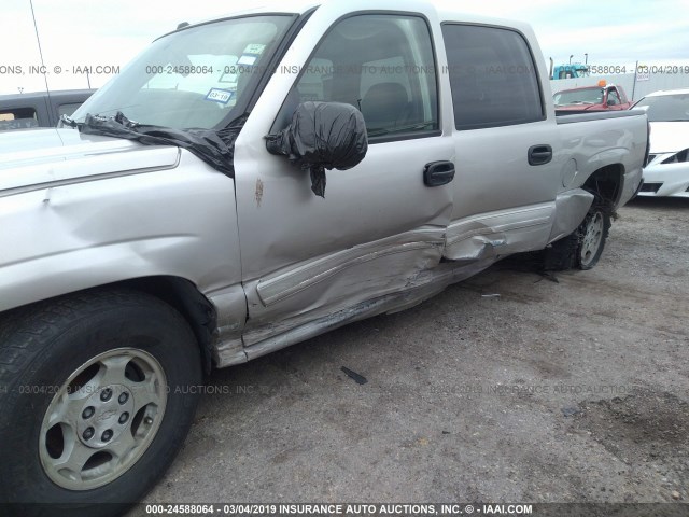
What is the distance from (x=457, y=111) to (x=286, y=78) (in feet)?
3.91

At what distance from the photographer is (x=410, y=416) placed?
2770mm

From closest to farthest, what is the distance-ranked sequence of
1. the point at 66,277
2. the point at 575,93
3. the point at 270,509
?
the point at 66,277 < the point at 270,509 < the point at 575,93

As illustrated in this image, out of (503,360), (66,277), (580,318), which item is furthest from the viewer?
(580,318)

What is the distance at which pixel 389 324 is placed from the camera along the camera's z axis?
12.5ft

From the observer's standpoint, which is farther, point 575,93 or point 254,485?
point 575,93

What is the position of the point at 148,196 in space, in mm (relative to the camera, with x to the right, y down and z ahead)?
(-709, -223, 1981)

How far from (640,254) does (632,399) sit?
122 inches

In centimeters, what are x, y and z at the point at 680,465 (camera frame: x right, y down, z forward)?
(148, 91, 242)

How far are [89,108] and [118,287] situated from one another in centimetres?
153

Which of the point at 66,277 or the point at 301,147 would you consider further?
the point at 301,147

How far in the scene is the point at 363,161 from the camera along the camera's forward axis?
2639 millimetres

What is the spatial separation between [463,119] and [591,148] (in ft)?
4.88

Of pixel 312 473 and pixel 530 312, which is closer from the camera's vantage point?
pixel 312 473

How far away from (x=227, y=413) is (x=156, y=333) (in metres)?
0.90

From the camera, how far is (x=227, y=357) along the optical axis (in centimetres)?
244

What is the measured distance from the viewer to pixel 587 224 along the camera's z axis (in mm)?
4727

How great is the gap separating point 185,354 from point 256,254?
0.50 metres

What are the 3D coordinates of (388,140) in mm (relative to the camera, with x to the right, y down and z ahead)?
(223, -603, 2811)

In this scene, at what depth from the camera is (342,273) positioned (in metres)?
2.81

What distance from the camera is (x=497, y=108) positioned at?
3.48 meters

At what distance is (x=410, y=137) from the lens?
2928 millimetres

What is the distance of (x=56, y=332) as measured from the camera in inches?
70.5
